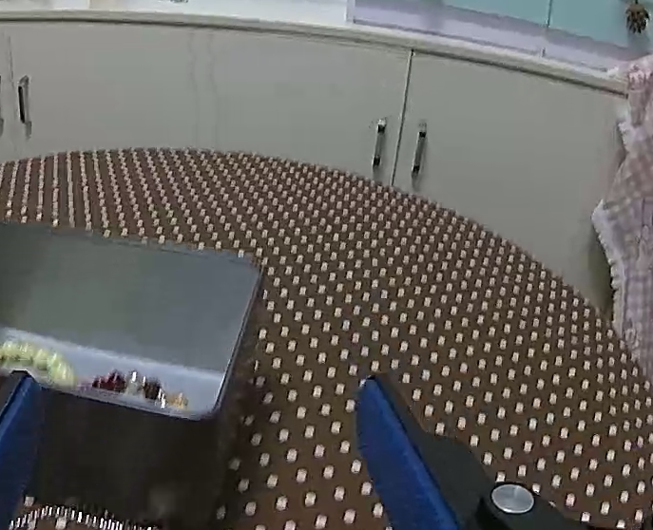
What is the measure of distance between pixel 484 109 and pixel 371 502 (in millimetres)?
854

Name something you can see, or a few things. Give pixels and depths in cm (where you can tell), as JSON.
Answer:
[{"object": "dark red bead bracelet", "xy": [124, 383]}, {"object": "round dotted table", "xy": [390, 281], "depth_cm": 36.8}, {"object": "pale bead bracelet", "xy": [14, 354]}]

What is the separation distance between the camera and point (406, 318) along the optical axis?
0.338 metres

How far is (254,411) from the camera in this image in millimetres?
256

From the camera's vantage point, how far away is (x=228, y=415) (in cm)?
18.6

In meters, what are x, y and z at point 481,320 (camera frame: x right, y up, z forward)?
(0.094, -0.033, 0.345)

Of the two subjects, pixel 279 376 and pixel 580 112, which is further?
pixel 580 112

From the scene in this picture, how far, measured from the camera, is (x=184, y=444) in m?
0.166

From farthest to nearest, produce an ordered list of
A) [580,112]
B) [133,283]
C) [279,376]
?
[580,112], [279,376], [133,283]

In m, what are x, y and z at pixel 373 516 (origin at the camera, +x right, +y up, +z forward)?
(0.022, -0.097, 0.215)

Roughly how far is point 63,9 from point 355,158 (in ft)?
2.006

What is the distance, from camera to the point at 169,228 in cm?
38.7

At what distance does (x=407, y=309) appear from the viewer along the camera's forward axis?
34.4cm

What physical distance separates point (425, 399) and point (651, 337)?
2.586ft

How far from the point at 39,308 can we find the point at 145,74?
822 mm

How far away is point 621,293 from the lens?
993 millimetres

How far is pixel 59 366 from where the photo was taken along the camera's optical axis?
24.5 cm

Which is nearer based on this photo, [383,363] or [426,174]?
[383,363]
